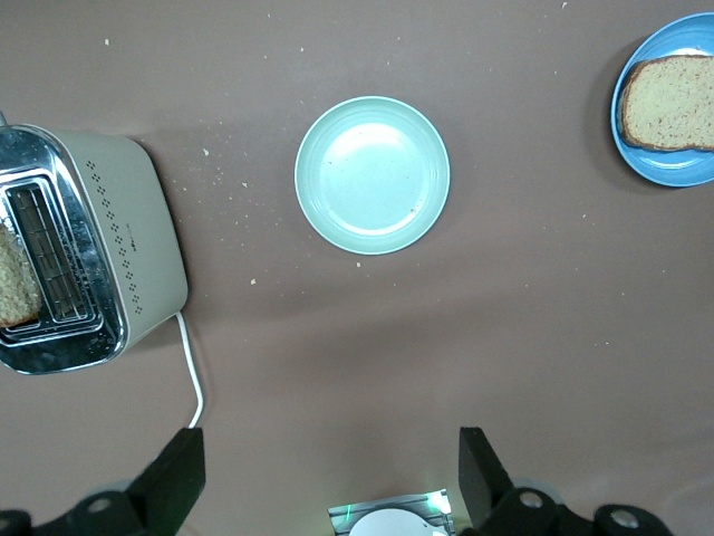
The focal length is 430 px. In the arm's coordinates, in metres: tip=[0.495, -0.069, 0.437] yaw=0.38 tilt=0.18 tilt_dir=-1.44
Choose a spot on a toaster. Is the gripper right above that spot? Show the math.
Toaster: at (83, 203)
Where the gripper would land: (367, 233)
Offset right in the image ≈ -0.268 m
Offset up in the image ≈ 0.064 m
Image right, in the arm's axes = (cos(yaw), sin(yaw)) = (cos(0.38), sin(0.38)) = (0.929, 0.371)
Image up, in the arm's axes = (-sin(yaw), cos(yaw)) = (-0.371, 0.929)
Move = offset right * image right + offset up * image up = -0.268 * (0.929, 0.371) + 0.064 * (-0.371, 0.929) = (-0.273, -0.040) m
Goal = tip + move = (0.495, -0.069) + (-0.273, -0.040) = (0.222, -0.109) m
Length of the move = sqrt((-0.273)^2 + (-0.040)^2) = 0.276 m
Lined up (within 0.02 m)? 0.276 >= 0.02, so no
